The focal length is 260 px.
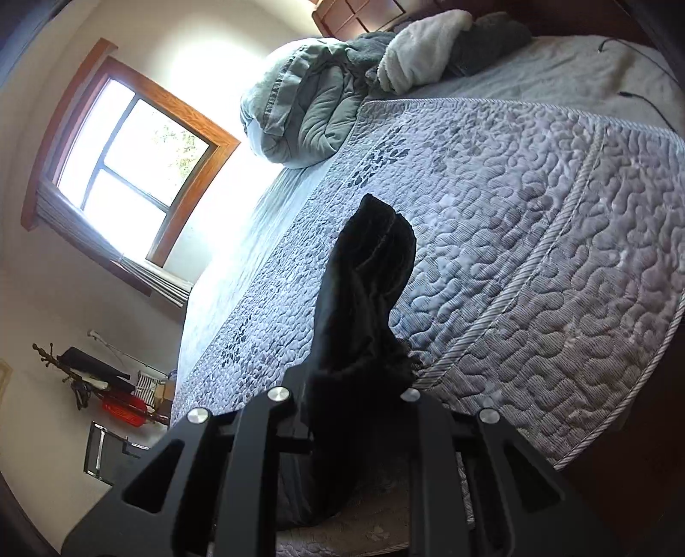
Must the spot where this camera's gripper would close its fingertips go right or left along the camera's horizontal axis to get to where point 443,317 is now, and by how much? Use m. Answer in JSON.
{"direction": "right", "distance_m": 0.099}

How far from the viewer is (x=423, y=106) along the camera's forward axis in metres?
0.484

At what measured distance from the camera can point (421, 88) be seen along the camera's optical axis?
1.838 feet

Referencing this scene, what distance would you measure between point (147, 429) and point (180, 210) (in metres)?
2.106

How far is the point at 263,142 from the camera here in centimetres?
82.8

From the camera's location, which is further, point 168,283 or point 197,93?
point 168,283

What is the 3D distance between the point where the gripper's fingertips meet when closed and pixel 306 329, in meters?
0.289

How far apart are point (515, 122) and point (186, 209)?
2.237m

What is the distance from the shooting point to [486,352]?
0.201m

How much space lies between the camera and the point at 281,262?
692mm

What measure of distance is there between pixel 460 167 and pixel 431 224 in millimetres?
106

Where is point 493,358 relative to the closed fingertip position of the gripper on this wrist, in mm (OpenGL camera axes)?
(130, -32, -64)

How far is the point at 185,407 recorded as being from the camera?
74.8 centimetres

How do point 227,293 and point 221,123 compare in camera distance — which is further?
point 221,123

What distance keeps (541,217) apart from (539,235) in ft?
0.077

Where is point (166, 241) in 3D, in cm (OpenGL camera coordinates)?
(-154.4, 33.5, -188.4)

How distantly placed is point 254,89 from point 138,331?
8.687 ft

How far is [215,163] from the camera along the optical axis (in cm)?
176.0

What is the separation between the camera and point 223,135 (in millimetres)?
1675

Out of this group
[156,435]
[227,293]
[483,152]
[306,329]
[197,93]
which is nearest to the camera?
[483,152]

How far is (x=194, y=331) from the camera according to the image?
1146mm

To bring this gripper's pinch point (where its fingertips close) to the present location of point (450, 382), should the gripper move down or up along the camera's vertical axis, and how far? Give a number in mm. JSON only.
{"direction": "down", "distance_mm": 58}

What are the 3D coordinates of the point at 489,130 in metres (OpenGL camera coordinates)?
(0.221, 0.226, -0.302)

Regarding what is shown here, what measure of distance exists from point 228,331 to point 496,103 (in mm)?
906

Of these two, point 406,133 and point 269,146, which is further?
point 269,146

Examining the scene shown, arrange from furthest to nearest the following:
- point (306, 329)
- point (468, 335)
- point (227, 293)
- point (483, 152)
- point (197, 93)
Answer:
1. point (197, 93)
2. point (227, 293)
3. point (306, 329)
4. point (483, 152)
5. point (468, 335)

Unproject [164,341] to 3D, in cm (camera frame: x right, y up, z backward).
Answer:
(-193.5, -66.4, -229.1)
